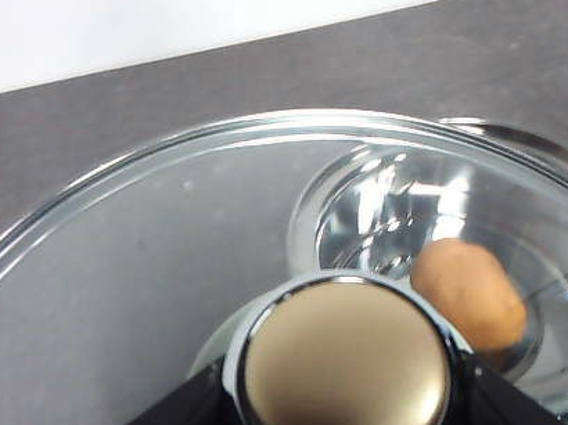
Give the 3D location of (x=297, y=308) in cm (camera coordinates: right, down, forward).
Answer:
(0.2, 1.8, 11.5)

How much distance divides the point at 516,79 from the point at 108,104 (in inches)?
18.73

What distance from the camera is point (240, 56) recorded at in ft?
2.673

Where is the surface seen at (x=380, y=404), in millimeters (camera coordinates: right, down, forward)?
(16, 32, 102)

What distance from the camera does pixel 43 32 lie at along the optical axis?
29.70 inches

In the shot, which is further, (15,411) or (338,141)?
(15,411)

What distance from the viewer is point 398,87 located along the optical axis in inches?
28.78

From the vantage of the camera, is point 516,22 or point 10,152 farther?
point 516,22

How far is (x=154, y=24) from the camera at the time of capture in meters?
0.784

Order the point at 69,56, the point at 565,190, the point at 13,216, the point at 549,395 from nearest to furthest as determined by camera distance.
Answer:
the point at 565,190 < the point at 549,395 < the point at 13,216 < the point at 69,56

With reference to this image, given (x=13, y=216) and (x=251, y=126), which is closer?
(x=251, y=126)

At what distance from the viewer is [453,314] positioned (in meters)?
0.301

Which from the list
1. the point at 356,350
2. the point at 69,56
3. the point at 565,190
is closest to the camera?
the point at 356,350

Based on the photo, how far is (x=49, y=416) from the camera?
1.590ft

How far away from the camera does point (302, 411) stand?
0.335ft

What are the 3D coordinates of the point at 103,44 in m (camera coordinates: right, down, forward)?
(-0.212, -0.198, 0.785)

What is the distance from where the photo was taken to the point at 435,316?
0.114m

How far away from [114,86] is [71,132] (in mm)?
89

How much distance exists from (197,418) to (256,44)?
760 mm

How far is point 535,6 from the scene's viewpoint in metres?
0.822

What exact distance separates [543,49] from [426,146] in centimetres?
64.3

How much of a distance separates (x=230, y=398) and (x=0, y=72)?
2.485 ft

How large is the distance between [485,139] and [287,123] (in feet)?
0.208
